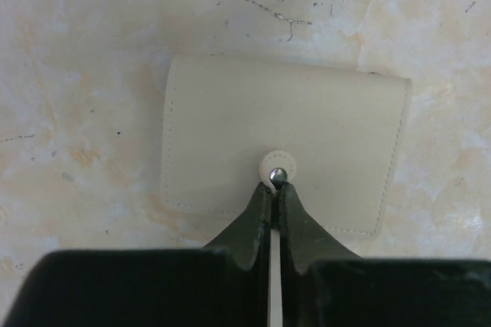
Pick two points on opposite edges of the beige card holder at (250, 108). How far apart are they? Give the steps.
True size ≈ 10.7 cm
Opposite edges: (163, 126), (394, 159)
Size in the image = sqrt((394 - 163)^2 + (159 - 126)^2) = 233 px
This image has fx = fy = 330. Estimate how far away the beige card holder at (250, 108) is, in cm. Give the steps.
Distance = focal length * true size / size in the image = 330 * 10.7 / 233 = 15.2 cm
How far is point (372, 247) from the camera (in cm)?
16.6
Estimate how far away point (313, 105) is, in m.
0.145
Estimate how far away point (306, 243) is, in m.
0.083
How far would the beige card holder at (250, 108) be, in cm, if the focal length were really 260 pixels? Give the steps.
Distance = focal length * true size / size in the image = 260 * 10.7 / 233 = 11.9 cm
